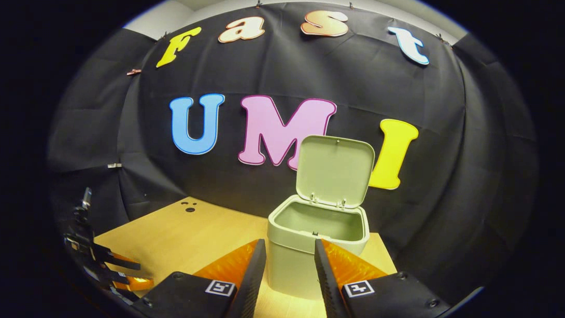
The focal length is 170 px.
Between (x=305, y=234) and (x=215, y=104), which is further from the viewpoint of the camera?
(x=215, y=104)

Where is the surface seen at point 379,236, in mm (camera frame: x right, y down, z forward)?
(469, 419, 624)

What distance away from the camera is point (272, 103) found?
22.38 inches

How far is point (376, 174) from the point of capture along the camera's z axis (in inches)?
21.29

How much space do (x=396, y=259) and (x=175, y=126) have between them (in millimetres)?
1342

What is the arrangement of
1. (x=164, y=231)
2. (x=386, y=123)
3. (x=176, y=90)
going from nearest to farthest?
(x=386, y=123) < (x=164, y=231) < (x=176, y=90)

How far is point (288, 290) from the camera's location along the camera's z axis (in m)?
0.296

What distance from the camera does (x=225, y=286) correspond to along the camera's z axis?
5.9 cm

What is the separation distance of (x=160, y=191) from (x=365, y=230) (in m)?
1.010

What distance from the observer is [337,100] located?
0.514 meters

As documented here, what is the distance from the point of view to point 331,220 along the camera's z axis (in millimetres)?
438

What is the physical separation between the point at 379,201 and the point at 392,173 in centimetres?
15.0

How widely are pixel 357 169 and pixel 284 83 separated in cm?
42.1

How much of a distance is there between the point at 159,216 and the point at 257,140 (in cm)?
67.2

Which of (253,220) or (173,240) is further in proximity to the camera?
(253,220)

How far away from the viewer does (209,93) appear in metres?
0.606

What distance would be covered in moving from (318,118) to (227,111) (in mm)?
352

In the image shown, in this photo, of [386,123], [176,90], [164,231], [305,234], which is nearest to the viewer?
[305,234]

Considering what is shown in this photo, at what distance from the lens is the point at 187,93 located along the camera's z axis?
59.8cm

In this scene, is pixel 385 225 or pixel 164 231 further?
pixel 385 225

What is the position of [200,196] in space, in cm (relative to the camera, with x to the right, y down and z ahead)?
(-47.1, 23.2, 84.7)

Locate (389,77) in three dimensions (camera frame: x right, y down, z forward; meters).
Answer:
(0.378, -0.348, 0.439)

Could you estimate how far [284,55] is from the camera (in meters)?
0.522
